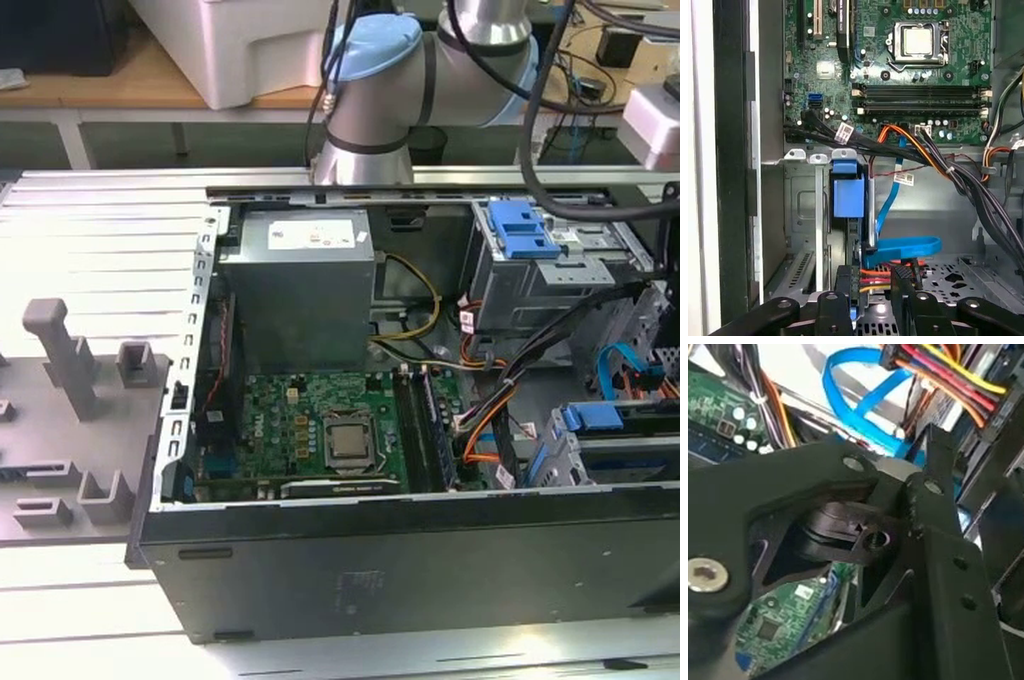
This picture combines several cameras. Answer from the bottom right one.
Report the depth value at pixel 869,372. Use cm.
33.7 centimetres

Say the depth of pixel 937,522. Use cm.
10.7 centimetres

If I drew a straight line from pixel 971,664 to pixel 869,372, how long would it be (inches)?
11.5 inches

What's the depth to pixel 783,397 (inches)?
13.9 inches

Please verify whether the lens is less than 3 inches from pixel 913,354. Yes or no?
no

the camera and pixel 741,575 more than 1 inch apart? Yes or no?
yes

